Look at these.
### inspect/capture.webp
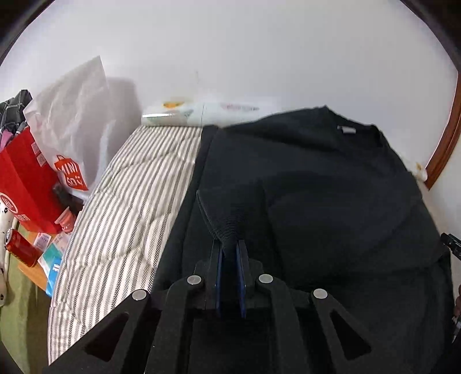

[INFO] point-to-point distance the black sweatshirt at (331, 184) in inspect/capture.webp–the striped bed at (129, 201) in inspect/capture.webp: 10 in.
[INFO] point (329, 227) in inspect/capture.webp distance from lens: 6 in.
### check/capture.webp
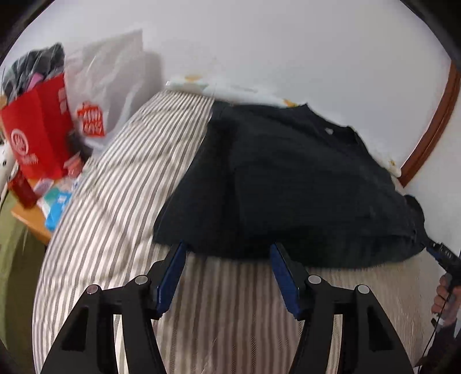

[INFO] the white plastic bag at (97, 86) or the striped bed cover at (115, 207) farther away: The white plastic bag.
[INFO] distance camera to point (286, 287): 3 in.
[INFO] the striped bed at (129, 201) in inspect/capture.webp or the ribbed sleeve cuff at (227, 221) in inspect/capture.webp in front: The ribbed sleeve cuff.
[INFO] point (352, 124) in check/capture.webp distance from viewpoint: 16 in.
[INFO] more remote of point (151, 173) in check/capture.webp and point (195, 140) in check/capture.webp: Point (195, 140) in check/capture.webp.
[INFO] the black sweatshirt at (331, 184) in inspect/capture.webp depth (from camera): 8 in.
